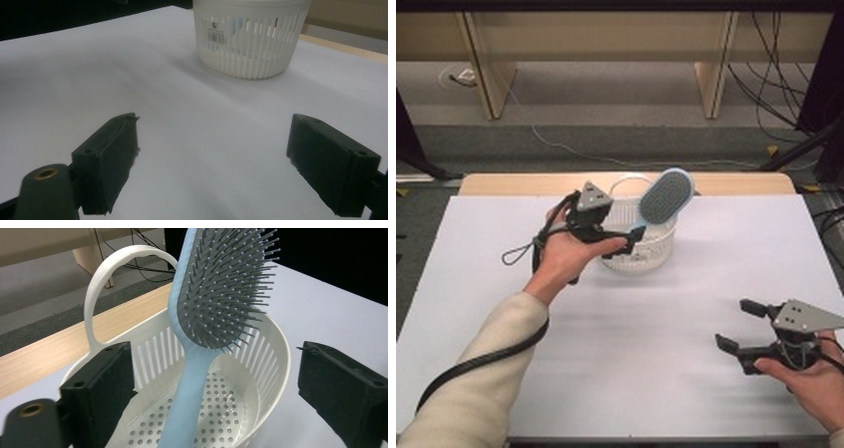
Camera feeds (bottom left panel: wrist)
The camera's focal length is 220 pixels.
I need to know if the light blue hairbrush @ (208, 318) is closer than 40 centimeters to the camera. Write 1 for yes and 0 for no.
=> 1
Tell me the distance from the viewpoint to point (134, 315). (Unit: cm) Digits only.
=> 38.6
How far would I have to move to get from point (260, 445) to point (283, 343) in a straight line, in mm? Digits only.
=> 113
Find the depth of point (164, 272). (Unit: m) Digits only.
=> 1.860
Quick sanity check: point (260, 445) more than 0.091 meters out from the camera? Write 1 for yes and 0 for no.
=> 1
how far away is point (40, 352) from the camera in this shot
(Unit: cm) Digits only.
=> 31.7
